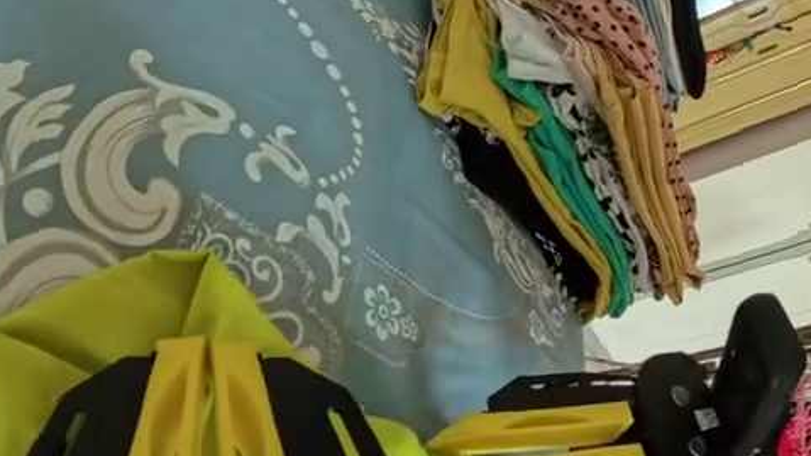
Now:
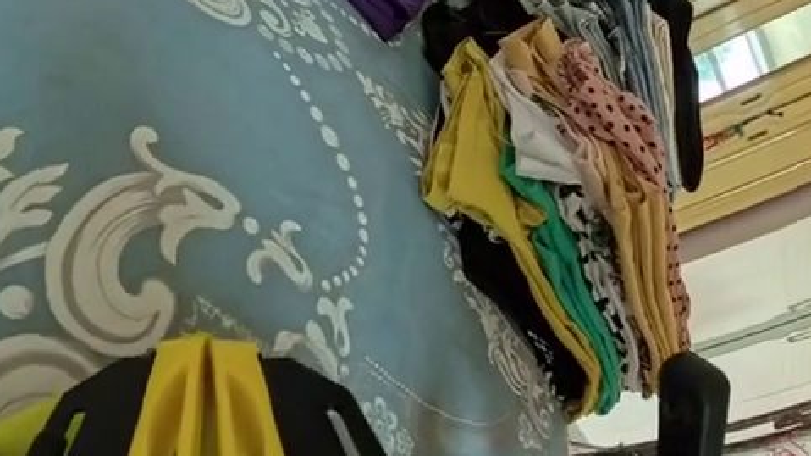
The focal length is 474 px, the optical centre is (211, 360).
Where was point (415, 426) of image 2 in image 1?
[420, 314]
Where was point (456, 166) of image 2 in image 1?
[448, 73]
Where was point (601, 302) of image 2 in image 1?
[605, 201]
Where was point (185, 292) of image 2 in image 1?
[189, 190]
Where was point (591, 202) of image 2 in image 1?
[584, 99]
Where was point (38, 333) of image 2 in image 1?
[59, 226]
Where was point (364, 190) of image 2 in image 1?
[357, 97]
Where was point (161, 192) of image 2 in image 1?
[161, 104]
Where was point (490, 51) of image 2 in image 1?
out of view
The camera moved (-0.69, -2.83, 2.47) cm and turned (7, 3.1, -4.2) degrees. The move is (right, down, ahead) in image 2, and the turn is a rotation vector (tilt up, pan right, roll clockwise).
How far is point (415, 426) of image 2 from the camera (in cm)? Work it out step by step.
In image 1: (420, 314)
Lens distortion: too large to triangulate
Depth: about 31.4 cm
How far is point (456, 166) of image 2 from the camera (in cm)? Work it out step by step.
In image 1: (448, 73)
Lens distortion: too large to triangulate
Depth: about 38.0 cm
